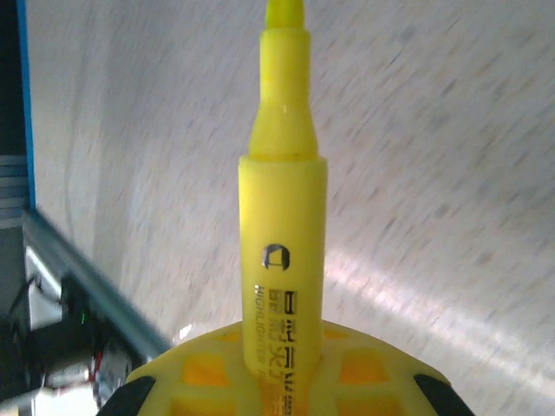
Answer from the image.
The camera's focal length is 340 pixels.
The yellow highlighter pen at 283,234 appears at a camera distance of 6 cm.
From where the picture was taken, the surface at 327,339 is about 8 cm away.
The vector from the yellow highlighter pen at 283,234 to the surface at 528,229 has a length of 11 cm.
Seen from the camera, the surface at 146,180 lies at a depth of 29 cm.
From the lens, the surface at 29,151 is about 56 cm away.
The distance between the lens and the surface at 414,278 is 15 cm.
The surface at 418,145 is at a depth of 14 cm.
The surface at 104,34 is at a depth of 31 cm.
